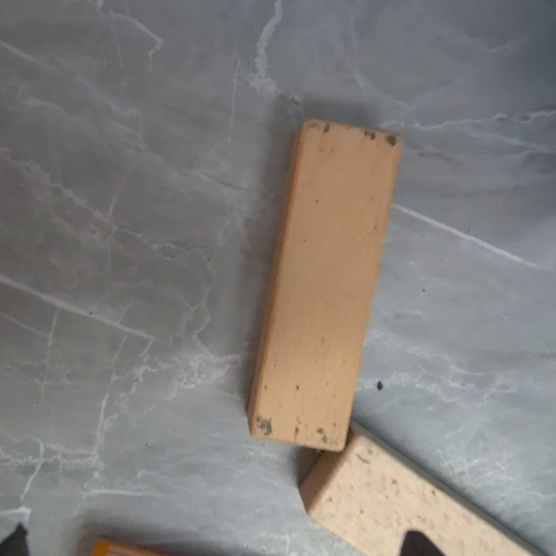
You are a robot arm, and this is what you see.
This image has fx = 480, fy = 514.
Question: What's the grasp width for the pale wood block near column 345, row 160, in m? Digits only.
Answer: 0.030

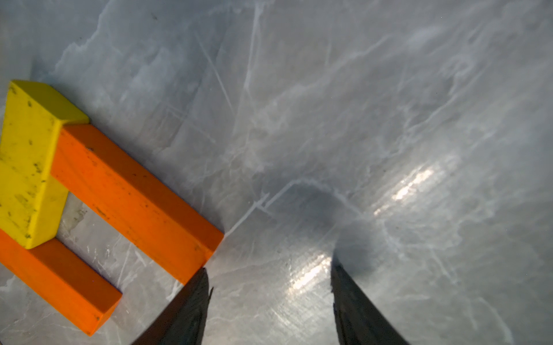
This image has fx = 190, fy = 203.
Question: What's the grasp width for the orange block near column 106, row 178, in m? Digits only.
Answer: 0.031

